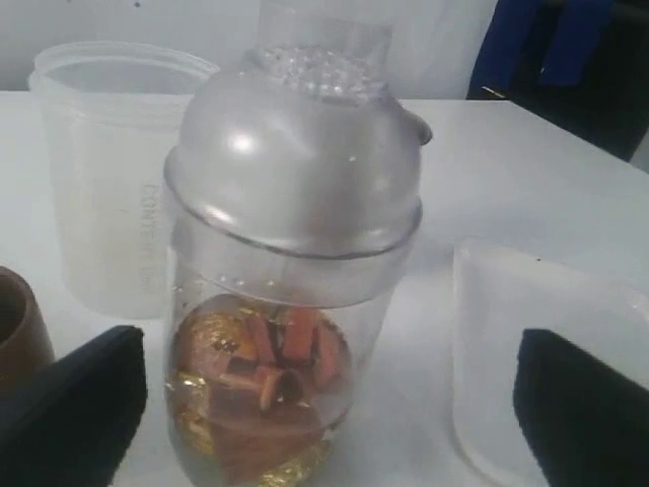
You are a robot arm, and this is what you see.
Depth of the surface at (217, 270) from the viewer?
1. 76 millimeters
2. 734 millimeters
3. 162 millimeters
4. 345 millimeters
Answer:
3
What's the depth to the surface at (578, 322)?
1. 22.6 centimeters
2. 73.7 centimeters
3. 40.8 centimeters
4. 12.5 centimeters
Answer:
3
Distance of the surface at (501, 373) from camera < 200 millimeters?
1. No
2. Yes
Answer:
1
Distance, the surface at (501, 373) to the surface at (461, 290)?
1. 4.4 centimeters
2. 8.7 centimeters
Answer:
2
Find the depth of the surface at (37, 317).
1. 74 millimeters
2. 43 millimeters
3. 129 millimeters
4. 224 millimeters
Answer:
4
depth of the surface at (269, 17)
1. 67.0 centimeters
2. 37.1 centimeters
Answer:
1
